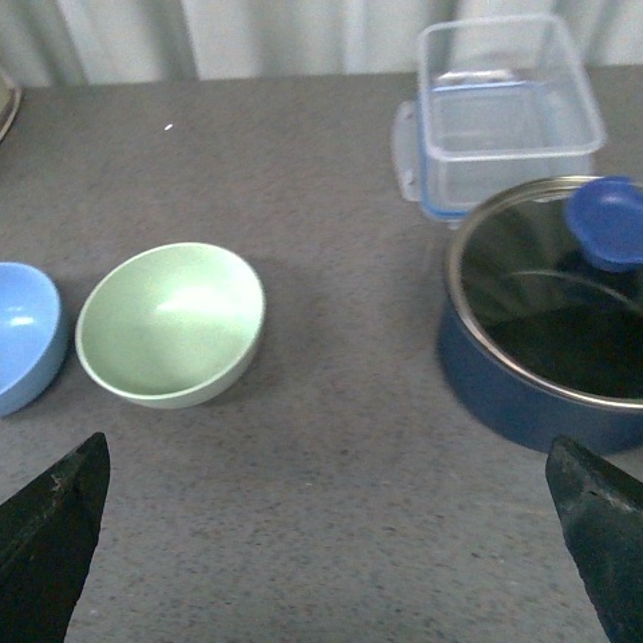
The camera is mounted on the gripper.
Input: What is the depth gap between the gripper fingertips and the blue knob, along the approach direction only, in centimeters?
Output: 19 cm
Input: Please report the left/right offset of the blue knob from the gripper. (in centimeters)
Output: 18 cm right
